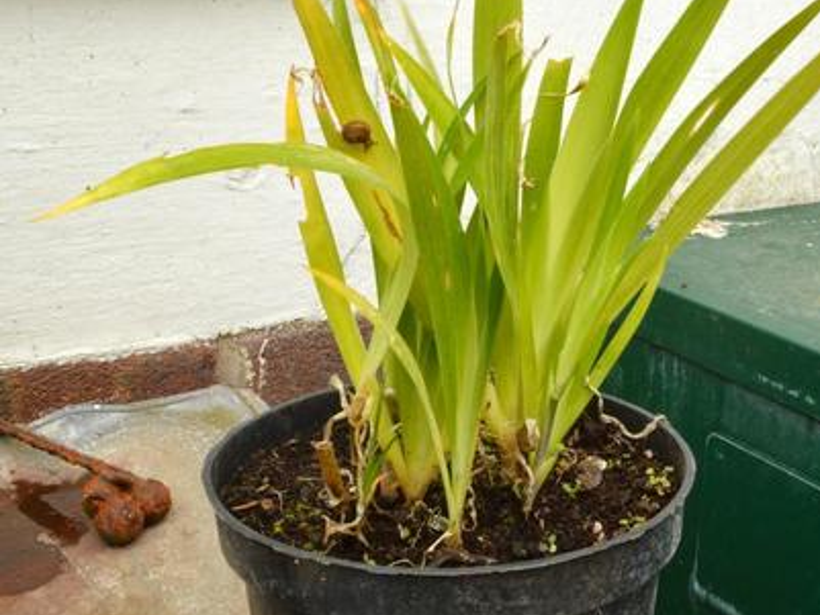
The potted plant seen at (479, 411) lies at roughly 36.5 inches from the camera.
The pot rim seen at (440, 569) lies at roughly 34.9 inches from the camera.
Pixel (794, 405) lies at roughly 49.6 inches from the camera.
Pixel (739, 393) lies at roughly 51.7 inches from the camera.
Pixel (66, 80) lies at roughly 51.9 inches from the camera.
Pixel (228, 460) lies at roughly 39.3 inches from the camera.
